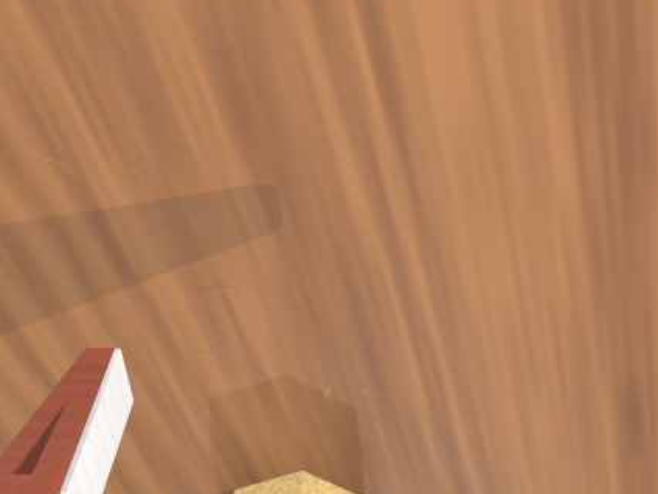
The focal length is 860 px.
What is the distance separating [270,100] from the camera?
17.9cm

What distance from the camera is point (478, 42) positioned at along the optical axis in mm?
167

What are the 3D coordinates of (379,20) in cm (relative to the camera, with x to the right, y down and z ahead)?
(1.0, -4.4, 16.6)

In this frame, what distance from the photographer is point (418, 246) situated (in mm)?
200

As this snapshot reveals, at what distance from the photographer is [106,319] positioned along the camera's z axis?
221 millimetres

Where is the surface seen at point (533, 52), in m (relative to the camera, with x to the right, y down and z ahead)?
(0.041, -0.039, 0.168)

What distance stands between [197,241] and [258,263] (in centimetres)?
1.5

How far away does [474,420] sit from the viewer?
9.33 inches

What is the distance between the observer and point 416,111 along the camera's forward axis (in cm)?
17.8

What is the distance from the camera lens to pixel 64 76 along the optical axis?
17.9cm

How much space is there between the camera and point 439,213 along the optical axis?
0.194 metres

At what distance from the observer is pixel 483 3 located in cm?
16.2

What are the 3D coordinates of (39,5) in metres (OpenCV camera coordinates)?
(-0.056, -0.047, 0.169)
